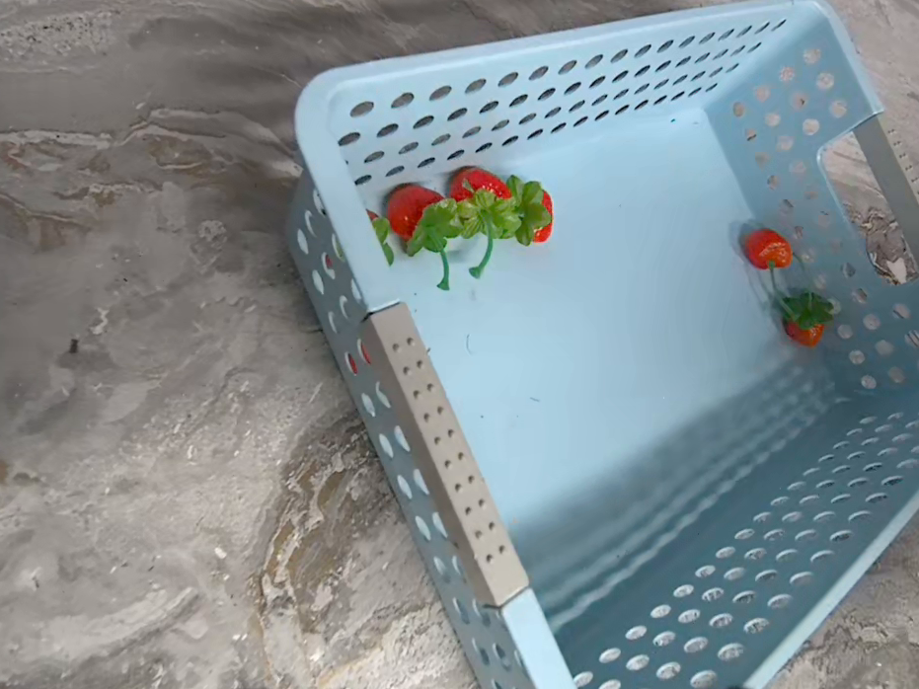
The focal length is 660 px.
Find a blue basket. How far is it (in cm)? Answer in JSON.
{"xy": [658, 477], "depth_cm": 31.5}
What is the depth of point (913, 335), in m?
0.360
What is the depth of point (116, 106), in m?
0.241
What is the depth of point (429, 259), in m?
0.285
